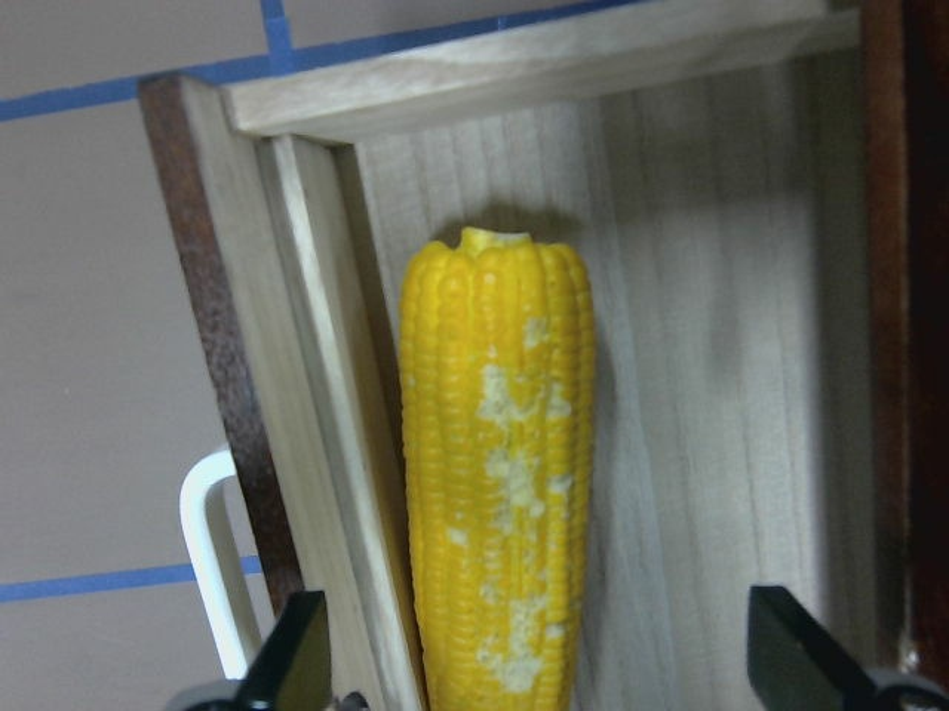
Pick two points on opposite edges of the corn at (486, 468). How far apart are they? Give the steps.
Physical size: about 5.5 cm
Endpoints: (407, 468), (590, 468)
Size in the image = 590 - 407 = 183 px
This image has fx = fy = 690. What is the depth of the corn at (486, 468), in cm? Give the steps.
Distance from the camera = focal length * physical size / size in the image = 690 * 5.5 / 183 = 20.7 cm
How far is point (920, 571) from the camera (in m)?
0.147
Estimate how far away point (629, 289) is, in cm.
23.5
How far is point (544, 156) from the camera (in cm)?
22.6
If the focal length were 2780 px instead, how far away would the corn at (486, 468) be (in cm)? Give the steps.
Distance from the camera = focal length * physical size / size in the image = 2780 * 5.5 / 183 = 83.6 cm
